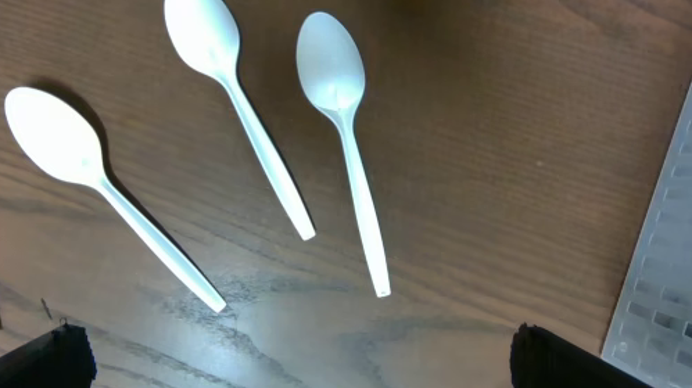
In the photo, the white plastic spoon at (53, 133) appears, relative to the white utensil at (204, 36), more to the left.
Looking at the image, the white plastic spoon at (53, 133) is positioned relative to the white utensil at (204, 36) in this vertical direction: down.
